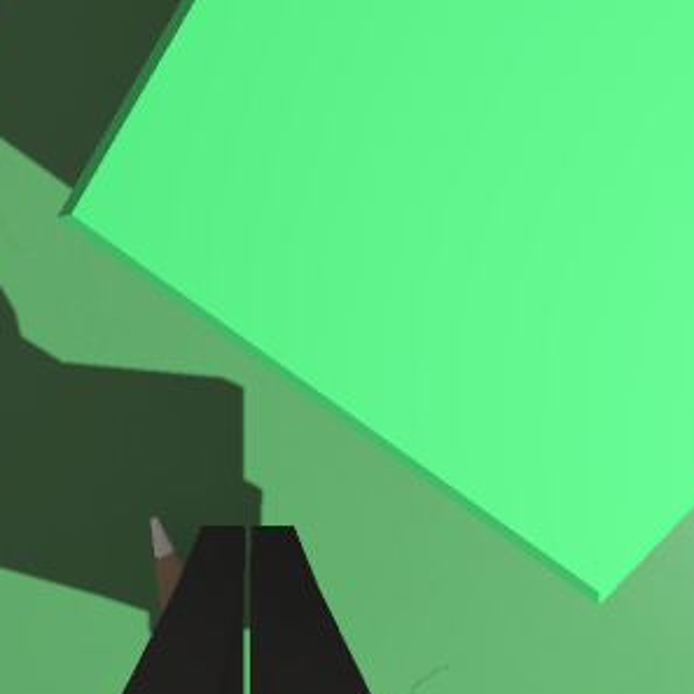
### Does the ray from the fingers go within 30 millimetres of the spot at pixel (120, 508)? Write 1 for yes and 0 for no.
1

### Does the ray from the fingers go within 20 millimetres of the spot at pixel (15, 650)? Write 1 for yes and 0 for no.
0

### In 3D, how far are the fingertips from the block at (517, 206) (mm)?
70 millimetres.

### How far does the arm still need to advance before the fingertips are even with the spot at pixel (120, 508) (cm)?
1.3 centimetres.

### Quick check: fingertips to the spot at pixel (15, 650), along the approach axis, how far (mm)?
17 millimetres.

